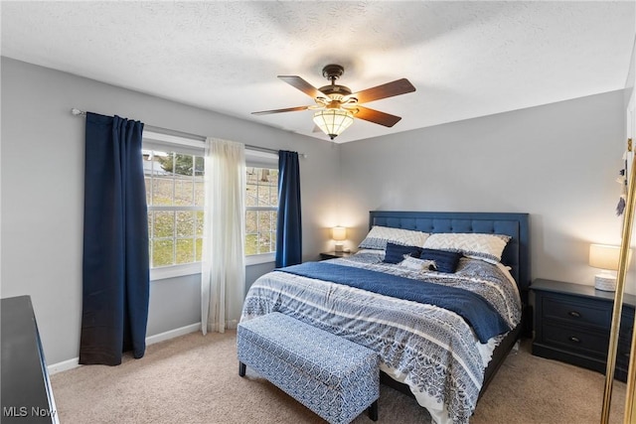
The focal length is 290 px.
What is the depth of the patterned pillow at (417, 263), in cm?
296.7
